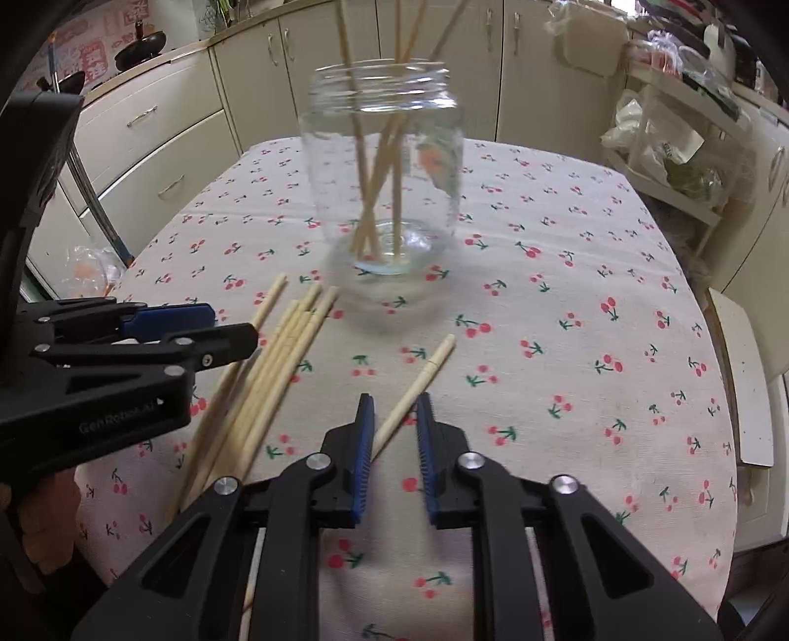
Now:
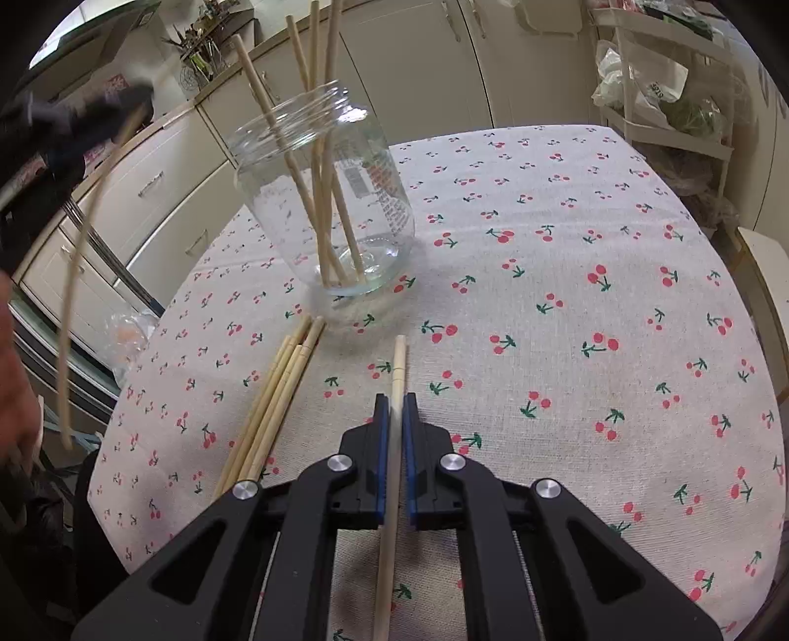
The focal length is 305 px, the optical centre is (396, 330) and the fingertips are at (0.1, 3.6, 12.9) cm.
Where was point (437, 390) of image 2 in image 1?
[474, 383]
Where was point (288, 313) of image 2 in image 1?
[303, 278]
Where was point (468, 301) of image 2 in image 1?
[500, 304]
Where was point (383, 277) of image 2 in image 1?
[413, 263]
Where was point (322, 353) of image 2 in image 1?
[346, 328]
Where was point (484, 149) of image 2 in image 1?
[510, 163]
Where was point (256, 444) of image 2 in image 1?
[254, 415]
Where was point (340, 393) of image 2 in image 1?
[370, 373]
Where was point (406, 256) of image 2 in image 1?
[439, 247]
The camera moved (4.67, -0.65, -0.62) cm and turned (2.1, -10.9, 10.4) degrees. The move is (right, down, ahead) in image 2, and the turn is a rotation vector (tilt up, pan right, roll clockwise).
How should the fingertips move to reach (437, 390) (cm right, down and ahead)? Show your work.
Match in image 1: (474, 383)
Lens distortion: small
Corrected for the turn = (474, 383) rotated by (-2.1, 10.9, -10.4) degrees = (551, 377)
Shift in x = 551 - 437 = 114 px
Pixels from centre = 551 - 396 = 155 px
Depth = (focal length × move right - pixels from centre × move ahead) / shift = (305 × 4.67 - 155 × (-0.62)) / 114 = (1424.35 - (-96.1)) / 114 = 1520.45 / 114 = 13.3 cm
Right of the camera = (x - centre x) × depth / focal length = (437 - 396) × 13.3 / 305 = 1.8 cm
Down from the camera = (y - centre y) × depth / focal length = (390 - 330) × 13.3 / 305 = 2.6 cm
Offset = (right, down, depth) - fingertips = (1.8, 2.6, 13.3) - (0.1, 3.6, 12.9) = (1.7, -1.0, 0.4) cm
Between the fingers? maybe
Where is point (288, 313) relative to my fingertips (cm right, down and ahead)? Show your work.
Match in image 1: (303, 278)
Lens distortion: small
Corrected for the turn = (303, 278) rotated by (-2.1, 10.9, -10.4) degrees = (357, 303)
Shift in x = 357 - 288 = 69 px
Pixels from centre = 357 - 396 = -39 px
Depth = (focal length × move right - pixels from centre × move ahead) / shift = (305 × 4.67 - (-39) × (-0.62)) / 69 = (1424.35 - 24.18) / 69 = 1400.17 / 69 = 20.3 cm
Right of the camera ≈ -7.5 cm
Down from the camera ≈ -1.2 cm
Offset = (right, down, depth) - fingertips = (-7.5, -1.2, 20.3) - (0.1, 3.6, 12.9) = (-7.6, -4.8, 7.4) cm
Between the fingers? no
